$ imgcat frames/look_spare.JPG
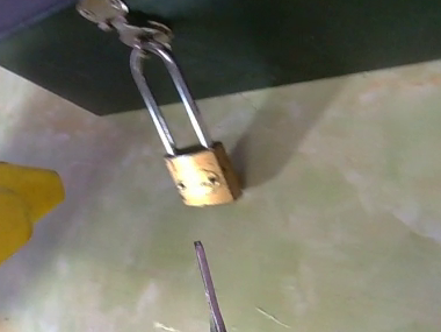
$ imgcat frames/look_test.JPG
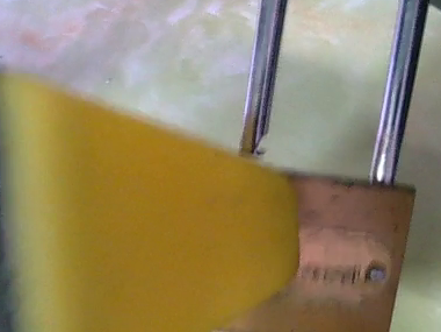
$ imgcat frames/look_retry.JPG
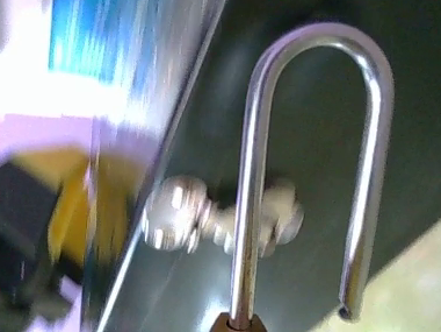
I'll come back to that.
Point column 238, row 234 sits 8.1cm from the camera.
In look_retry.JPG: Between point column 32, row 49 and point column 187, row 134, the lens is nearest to point column 187, row 134.
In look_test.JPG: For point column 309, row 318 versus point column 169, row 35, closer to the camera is point column 309, row 318.
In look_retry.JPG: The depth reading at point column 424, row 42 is 8.1cm.
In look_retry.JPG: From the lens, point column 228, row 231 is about 10.6cm away.
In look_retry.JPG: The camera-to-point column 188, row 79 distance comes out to 8.3cm.
